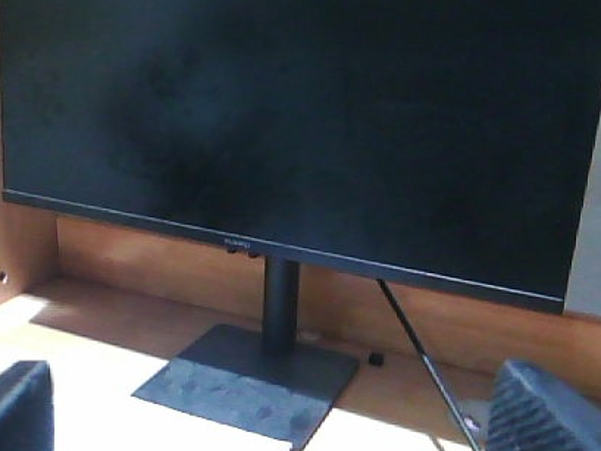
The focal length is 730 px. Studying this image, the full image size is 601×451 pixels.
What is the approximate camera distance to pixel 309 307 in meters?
0.82

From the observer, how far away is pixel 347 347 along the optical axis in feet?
2.62

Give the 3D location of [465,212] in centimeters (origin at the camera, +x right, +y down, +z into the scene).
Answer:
(13.0, -1.0, 57.3)

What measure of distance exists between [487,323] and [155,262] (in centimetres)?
40.1

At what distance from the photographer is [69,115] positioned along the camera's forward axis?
0.69 metres

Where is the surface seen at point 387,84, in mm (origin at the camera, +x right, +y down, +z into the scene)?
(68, -111, 572)

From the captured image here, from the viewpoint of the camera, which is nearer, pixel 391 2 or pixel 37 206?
pixel 391 2

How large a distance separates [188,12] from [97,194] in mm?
203

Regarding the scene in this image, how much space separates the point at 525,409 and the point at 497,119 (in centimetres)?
46.5

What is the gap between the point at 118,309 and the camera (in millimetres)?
853

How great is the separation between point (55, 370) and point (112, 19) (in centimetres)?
34.5

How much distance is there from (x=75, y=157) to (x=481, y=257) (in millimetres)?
398

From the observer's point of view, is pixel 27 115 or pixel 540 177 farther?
pixel 27 115

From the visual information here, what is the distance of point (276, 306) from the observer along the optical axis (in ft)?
2.40

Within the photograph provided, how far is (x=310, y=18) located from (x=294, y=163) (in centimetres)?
12.1

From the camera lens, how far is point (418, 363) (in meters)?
0.77

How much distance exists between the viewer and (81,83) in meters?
0.68

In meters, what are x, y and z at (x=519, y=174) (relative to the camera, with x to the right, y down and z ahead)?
(0.165, -0.038, 0.549)

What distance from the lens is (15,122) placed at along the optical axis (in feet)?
2.37

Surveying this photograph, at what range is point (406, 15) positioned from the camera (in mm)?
549
